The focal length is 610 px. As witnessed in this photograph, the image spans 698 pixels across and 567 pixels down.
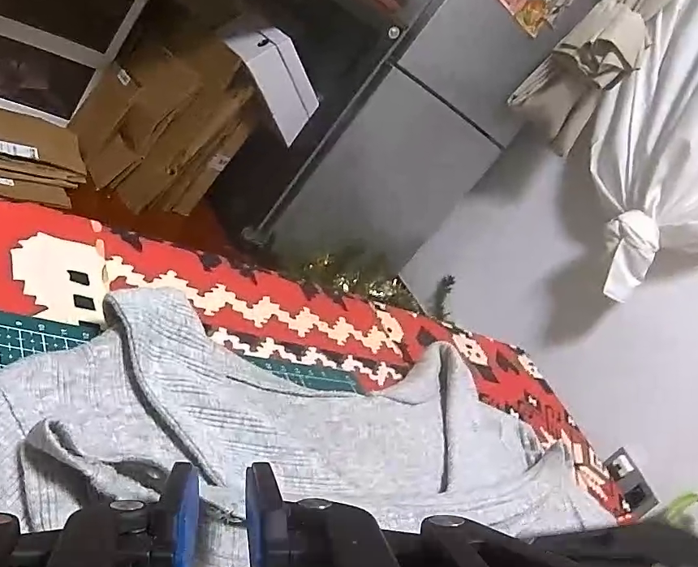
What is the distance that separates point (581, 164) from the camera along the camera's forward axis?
1611 mm

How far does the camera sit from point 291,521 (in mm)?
104

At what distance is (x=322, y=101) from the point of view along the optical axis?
4.832 feet

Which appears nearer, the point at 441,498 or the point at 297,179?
the point at 441,498

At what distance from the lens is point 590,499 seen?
1.512ft

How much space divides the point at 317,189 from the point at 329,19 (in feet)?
1.443

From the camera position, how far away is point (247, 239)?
1.566 m

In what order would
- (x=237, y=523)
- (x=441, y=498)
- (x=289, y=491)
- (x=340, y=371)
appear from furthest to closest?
(x=340, y=371)
(x=441, y=498)
(x=289, y=491)
(x=237, y=523)

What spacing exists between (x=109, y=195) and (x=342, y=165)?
22.95 inches

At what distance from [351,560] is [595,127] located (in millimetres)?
1671

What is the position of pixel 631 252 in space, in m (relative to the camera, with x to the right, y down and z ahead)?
(0.695, -0.086, 1.358)

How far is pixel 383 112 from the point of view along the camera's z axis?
57.65 inches

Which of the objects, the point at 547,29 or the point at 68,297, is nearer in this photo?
the point at 68,297

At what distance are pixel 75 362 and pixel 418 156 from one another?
58.27 inches

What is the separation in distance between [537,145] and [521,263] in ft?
1.173

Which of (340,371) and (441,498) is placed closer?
(441,498)

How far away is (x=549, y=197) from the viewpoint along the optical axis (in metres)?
1.666

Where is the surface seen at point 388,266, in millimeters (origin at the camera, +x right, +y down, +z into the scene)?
(123, -53, 1876)

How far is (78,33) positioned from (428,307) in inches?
50.91

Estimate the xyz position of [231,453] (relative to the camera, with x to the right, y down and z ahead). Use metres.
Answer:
(-0.044, 0.066, 0.224)

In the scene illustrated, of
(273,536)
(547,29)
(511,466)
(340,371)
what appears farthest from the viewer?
(547,29)

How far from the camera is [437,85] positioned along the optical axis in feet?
4.809

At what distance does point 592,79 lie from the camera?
1398mm
